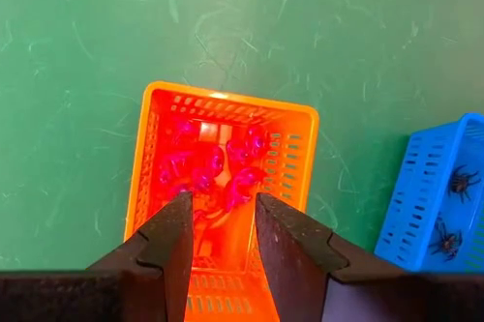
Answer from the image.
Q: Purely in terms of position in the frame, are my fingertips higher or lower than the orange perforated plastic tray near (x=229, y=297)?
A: higher
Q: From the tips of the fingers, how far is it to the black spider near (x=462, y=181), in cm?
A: ~28.8 centimetres
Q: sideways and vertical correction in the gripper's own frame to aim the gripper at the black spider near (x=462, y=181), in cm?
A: right by 23.0 centimetres, down by 6.7 centimetres
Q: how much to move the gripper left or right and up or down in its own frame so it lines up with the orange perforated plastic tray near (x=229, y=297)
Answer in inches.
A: right by 0.5 inches, down by 4.9 inches
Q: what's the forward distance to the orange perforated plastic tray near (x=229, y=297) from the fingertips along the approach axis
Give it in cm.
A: ~8.2 centimetres
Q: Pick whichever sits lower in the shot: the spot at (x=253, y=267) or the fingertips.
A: the spot at (x=253, y=267)
